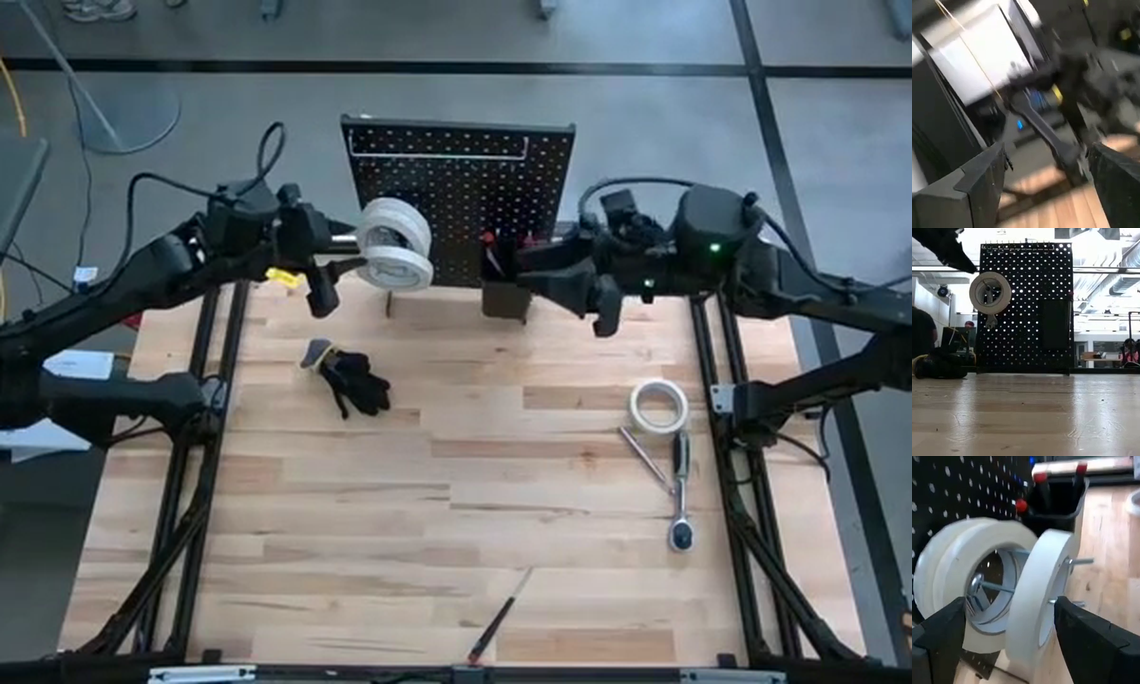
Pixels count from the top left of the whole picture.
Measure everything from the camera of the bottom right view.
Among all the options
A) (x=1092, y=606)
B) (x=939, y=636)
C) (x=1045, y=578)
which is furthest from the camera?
(x=1092, y=606)

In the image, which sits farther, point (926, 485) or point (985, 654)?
point (985, 654)

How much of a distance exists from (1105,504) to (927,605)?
58.8cm

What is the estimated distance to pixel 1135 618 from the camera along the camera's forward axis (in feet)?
1.301

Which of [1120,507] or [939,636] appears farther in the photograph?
[1120,507]

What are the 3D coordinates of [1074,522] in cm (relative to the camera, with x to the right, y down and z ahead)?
(6.4, -6.5, 29.4)

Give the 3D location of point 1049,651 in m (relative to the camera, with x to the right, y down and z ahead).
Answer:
(0.040, 0.146, 0.377)

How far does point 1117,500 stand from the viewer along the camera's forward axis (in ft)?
2.020

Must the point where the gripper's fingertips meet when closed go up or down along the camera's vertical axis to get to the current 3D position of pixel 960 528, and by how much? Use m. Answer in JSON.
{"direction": "up", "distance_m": 0.054}

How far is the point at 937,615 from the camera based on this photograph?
0.251ft

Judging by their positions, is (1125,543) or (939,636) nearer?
(939,636)

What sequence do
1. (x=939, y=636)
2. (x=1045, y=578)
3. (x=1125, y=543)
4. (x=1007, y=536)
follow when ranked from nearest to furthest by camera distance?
(x=939, y=636) → (x=1045, y=578) → (x=1007, y=536) → (x=1125, y=543)

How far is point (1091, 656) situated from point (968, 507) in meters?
0.185

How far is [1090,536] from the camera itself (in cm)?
54.4

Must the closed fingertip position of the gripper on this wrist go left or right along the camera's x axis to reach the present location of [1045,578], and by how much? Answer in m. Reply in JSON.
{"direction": "right", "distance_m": 0.021}

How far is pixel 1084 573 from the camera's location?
474 millimetres

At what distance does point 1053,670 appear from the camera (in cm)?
35.7

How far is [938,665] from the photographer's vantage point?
6.2cm

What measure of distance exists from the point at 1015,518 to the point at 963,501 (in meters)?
0.129

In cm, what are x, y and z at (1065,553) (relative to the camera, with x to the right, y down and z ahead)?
(2.9, -1.2, 16.2)

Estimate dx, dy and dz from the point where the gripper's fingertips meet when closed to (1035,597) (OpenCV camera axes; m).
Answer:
(0.013, -0.002, 0.027)

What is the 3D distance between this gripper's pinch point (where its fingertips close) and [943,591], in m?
0.058

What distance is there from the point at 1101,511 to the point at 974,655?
0.506 m

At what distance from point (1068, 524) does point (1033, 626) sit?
7.53 inches

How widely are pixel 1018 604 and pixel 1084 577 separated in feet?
1.165

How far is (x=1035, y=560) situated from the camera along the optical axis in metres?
0.147

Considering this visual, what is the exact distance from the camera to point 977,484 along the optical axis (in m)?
0.220
